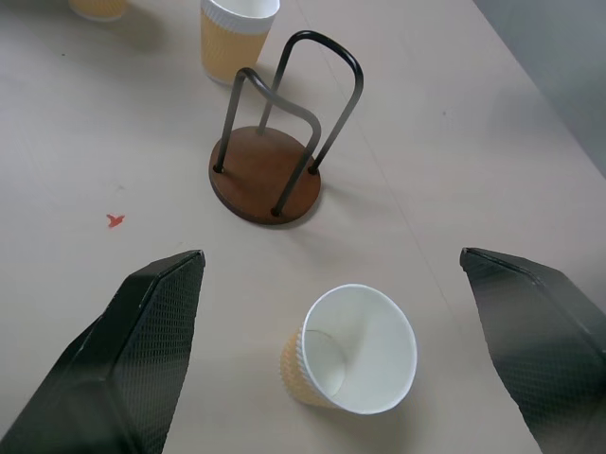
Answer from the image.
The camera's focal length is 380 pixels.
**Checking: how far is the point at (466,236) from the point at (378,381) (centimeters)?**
Approximately 22.0cm.

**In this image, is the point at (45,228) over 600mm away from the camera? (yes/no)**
no

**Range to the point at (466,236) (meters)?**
It's roughly 0.405m from the lens.

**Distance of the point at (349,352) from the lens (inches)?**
Looks like 11.5in.

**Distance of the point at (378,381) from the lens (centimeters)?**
I'd say 25.4cm.

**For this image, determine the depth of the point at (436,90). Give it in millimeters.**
515mm.

